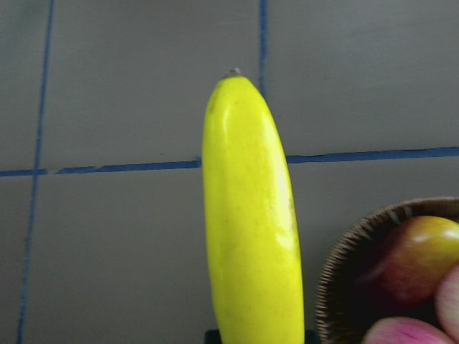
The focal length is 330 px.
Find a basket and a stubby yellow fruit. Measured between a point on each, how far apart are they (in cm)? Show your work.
Basket: at (341, 322), depth ≈ 34.4 cm
Stubby yellow fruit: at (254, 258), depth ≈ 11.8 cm
Gap in the image plane ≈ 16.5 cm
Depth gap = 34.4 - 11.8 = 22.6 cm
Distance = sqrt(gap in the image plane^2 + depth gap^2) = sqrt(16.5^2 + 22.6^2) = 28.0 cm
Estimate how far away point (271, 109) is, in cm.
43.4
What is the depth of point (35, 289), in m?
0.523
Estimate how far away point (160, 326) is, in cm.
44.1
